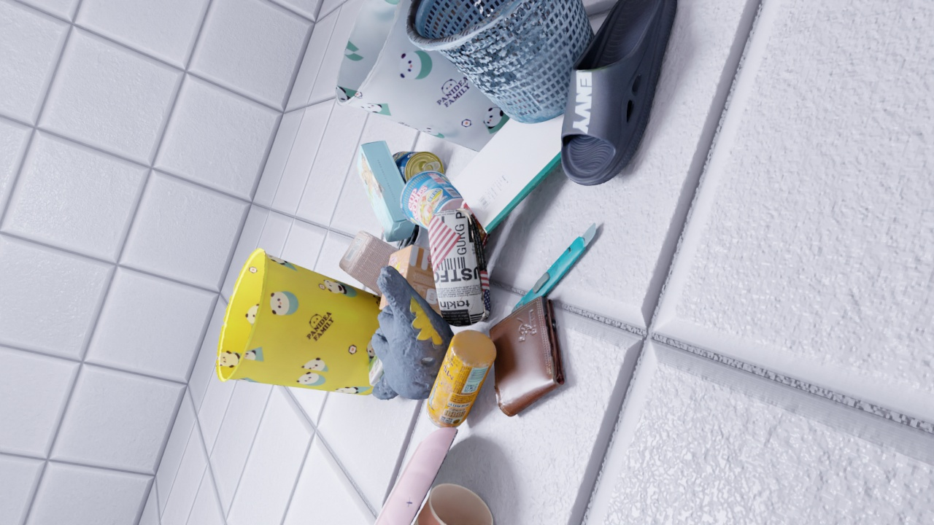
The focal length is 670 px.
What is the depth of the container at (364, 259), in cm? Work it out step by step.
Edge pixels: (359, 231), (381, 294)
True size: about 11.6 cm
Size in pixels = sqrt((381 - 359)^2 + (294 - 231)^2) = 67 px
Distance = focal length * true size / size in pixels = 670 * 11.6 / 67 = 116.0 cm
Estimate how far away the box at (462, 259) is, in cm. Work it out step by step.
Edge pixels: (450, 209), (467, 325)
True size: about 16.4 cm
Size in pixels = sqrt((467 - 450)^2 + (325 - 209)^2) = 117 px
Distance = focal length * true size / size in pixels = 670 * 16.4 / 117 = 93.9 cm
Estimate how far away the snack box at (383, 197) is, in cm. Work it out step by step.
Edge pixels: (368, 143), (404, 240)
True size: about 18.7 cm
Size in pixels = sqrt((404 - 368)^2 + (240 - 143)^2) = 103 px
Distance = focal length * true size / size in pixels = 670 * 18.7 / 103 = 121.6 cm
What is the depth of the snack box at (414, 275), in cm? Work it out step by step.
Edge pixels: (391, 253), (439, 314)
True size: about 12.1 cm
Size in pixels = sqrt((439 - 391)^2 + (314 - 253)^2) = 78 px
Distance = focal length * true size / size in pixels = 670 * 12.1 / 78 = 103.9 cm
